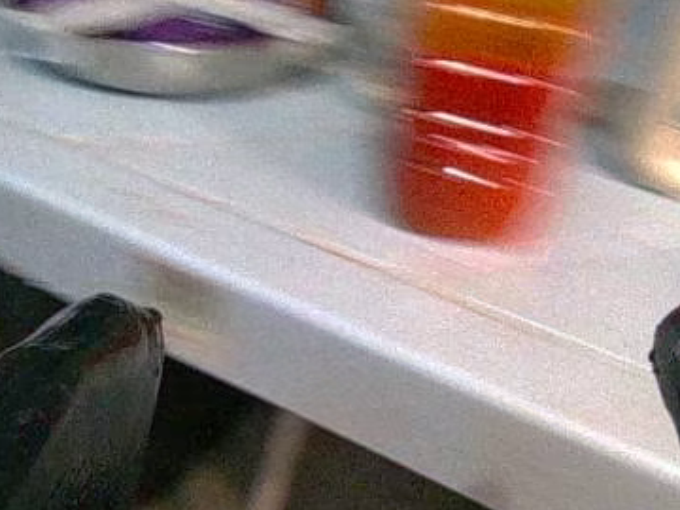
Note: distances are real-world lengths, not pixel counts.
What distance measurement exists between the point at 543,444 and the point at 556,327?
0.145 feet

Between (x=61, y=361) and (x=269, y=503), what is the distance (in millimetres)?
778

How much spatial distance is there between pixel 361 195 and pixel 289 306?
0.075 meters

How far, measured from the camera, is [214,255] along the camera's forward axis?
0.775 feet

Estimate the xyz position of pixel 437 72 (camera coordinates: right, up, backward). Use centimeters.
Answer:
(2.8, 5.3, -22.5)

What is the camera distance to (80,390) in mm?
72

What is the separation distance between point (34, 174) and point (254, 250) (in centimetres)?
8.8

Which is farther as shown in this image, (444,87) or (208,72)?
(208,72)

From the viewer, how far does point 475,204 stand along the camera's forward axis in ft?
0.794

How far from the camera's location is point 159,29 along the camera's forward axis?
334 mm

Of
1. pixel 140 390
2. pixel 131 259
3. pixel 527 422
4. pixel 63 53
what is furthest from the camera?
pixel 63 53

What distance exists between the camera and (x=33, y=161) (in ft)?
0.908

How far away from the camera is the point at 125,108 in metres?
0.329

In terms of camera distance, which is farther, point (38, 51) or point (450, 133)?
point (38, 51)

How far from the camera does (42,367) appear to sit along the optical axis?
0.073 m

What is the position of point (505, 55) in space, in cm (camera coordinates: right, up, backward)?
(4.7, 5.6, -21.7)

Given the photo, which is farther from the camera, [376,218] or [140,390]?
[376,218]

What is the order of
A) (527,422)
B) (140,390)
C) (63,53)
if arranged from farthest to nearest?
(63,53)
(527,422)
(140,390)

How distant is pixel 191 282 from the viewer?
23.1 centimetres

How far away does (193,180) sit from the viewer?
0.278 m

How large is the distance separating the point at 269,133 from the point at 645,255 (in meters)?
0.156

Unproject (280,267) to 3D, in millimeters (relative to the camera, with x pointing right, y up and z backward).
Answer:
(-18, -4, -233)

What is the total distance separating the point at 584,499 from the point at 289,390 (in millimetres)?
87
